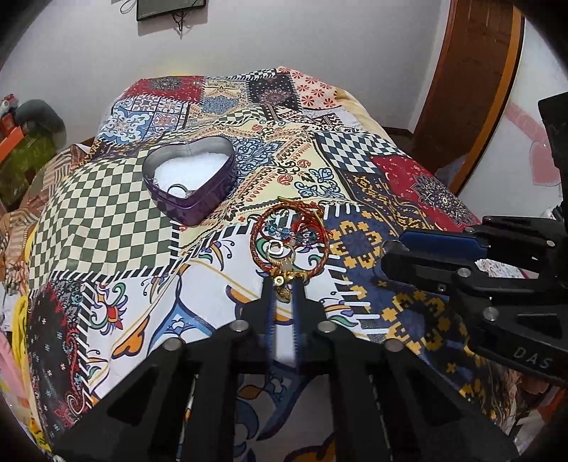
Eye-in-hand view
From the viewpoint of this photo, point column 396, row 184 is 272mm away.
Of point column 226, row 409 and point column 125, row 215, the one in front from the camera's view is point column 226, row 409.
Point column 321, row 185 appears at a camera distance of 206mm.
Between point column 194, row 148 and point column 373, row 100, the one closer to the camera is point column 194, row 148.
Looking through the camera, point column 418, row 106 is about 1612mm away.
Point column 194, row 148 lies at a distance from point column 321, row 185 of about 149mm.
